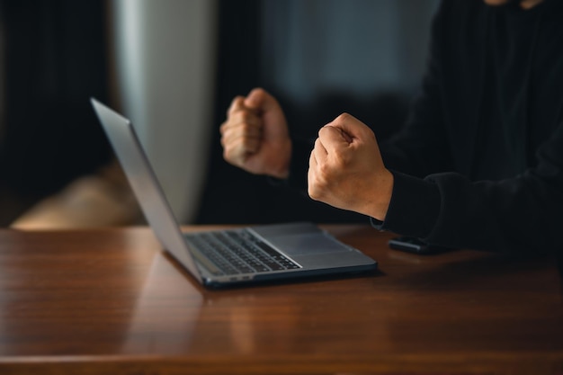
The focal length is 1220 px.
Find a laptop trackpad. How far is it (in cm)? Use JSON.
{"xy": [308, 244], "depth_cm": 136.7}
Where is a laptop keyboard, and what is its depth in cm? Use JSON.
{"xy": [239, 253], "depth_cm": 133.6}
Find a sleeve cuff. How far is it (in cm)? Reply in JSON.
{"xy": [411, 207], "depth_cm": 123.8}
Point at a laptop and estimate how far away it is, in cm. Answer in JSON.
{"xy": [228, 244], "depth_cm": 138.4}
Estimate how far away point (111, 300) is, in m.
1.211
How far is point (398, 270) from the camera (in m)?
1.304
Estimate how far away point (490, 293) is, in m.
1.229
